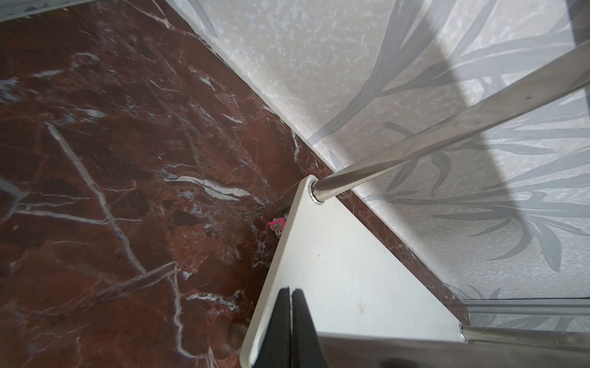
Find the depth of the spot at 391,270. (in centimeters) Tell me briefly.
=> 32.8 cm from the camera.
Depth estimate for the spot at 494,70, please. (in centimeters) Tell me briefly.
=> Maybe 28.7 cm.
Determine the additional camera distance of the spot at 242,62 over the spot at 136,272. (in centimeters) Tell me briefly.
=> Close to 19.2 cm.
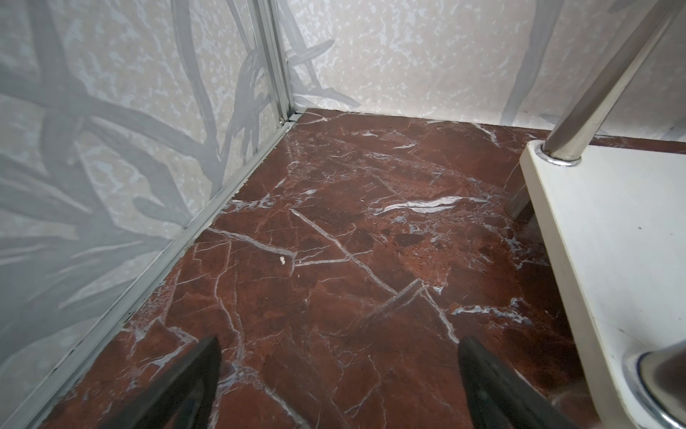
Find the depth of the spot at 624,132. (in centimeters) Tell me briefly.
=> 34.4 cm from the camera.
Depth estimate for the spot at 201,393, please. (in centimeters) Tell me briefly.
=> Maybe 8.3 cm.
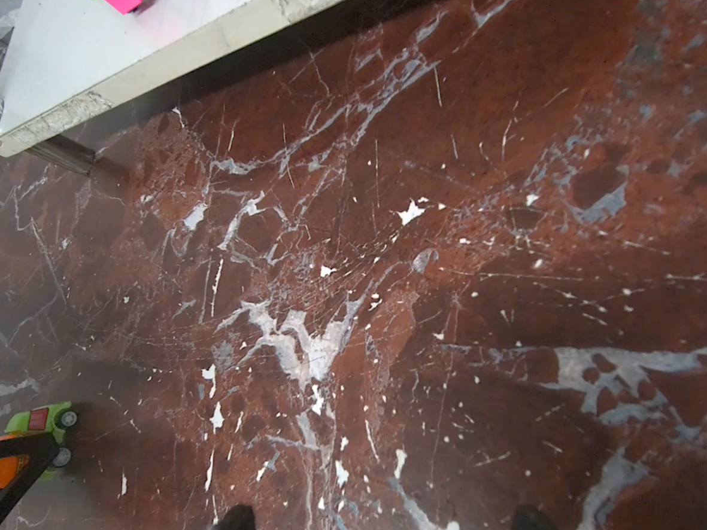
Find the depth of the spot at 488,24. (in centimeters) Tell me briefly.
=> 18.9 cm from the camera.
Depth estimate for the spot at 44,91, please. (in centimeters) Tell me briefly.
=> Maybe 28.6 cm.
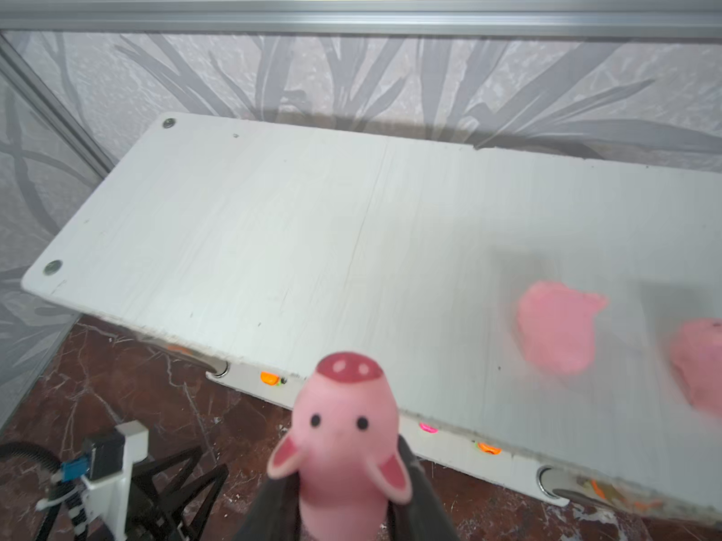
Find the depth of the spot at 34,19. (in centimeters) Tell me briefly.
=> 40.2 cm from the camera.
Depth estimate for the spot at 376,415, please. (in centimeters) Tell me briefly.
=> Maybe 7.5 cm.
